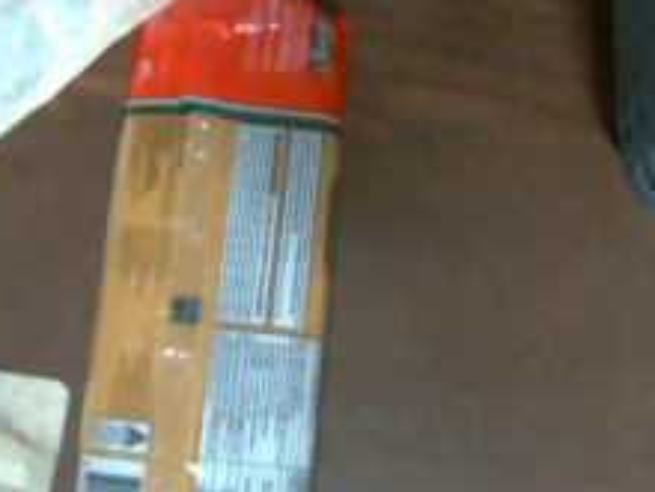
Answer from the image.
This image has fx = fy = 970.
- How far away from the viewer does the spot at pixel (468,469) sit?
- I'd estimate 37.5cm.
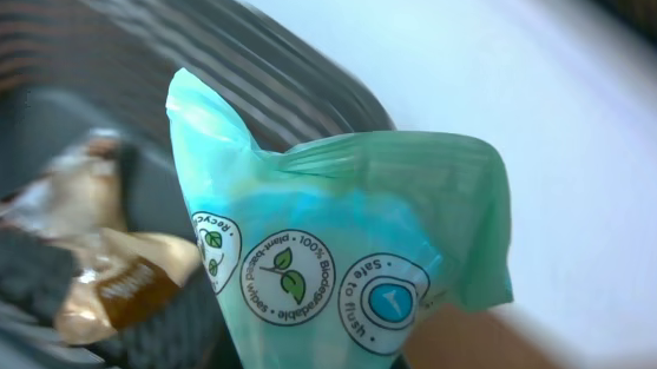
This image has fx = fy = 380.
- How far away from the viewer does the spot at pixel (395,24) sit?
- I'd estimate 41.6cm.
